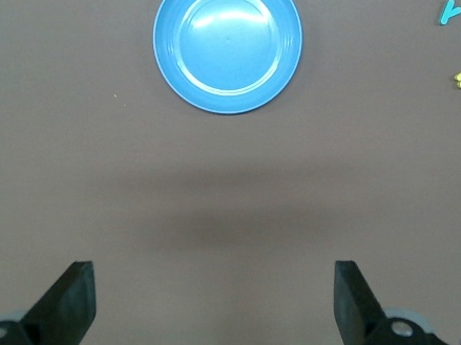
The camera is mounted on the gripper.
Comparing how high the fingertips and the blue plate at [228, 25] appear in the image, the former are lower.
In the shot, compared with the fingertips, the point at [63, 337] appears lower.
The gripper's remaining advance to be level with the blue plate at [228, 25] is 40.3 centimetres.
